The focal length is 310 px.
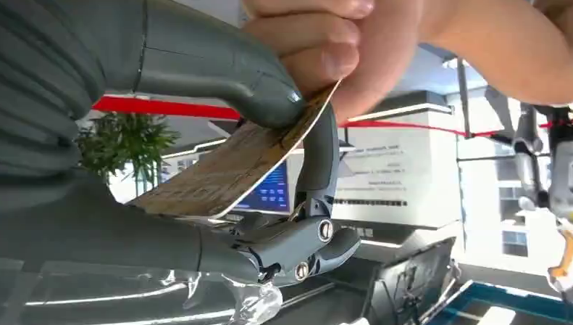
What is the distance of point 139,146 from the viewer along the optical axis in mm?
2619

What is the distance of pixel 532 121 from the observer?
1.538m

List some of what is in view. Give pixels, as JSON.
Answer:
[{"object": "card", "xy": [234, 172]}]

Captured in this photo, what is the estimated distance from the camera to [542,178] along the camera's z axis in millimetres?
1561

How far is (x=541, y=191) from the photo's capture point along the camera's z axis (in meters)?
1.554

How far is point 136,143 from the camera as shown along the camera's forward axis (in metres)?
2.629
